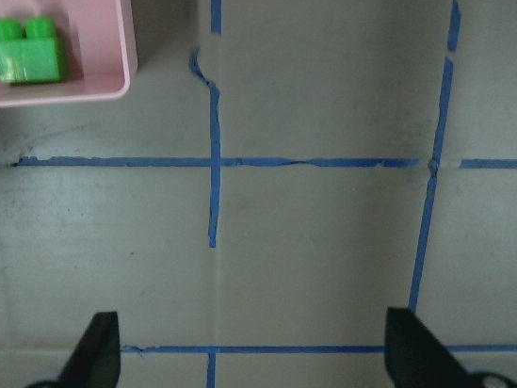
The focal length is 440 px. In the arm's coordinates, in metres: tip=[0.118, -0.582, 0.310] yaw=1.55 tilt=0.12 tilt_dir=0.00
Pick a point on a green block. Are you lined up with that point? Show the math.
Green block: at (34, 58)
Where the gripper would land: (228, 153)
Gap right in the picture ~ -0.179 m
Gap up in the picture ~ 0.102 m
Picture right, in the arm's axes = (cos(yaw), sin(yaw)) = (cos(1.55), sin(1.55)) = (0.021, 1.000)
Picture up, in the arm's axes = (-sin(yaw), cos(yaw)) = (-1.000, 0.021)
Move = gap right * picture right + gap up * picture up = -0.179 * (0.021, 1.000) + 0.102 * (-1.000, 0.021) = (-0.106, -0.177) m
Target = tip + move = (0.118, -0.582) + (-0.106, -0.177) = (0.012, -0.759) m
Length of the move = sqrt((-0.106)**2 + (-0.177)**2) = 0.206 m
Lined up (within 0.02 m)? 0.206 >= 0.02, so no
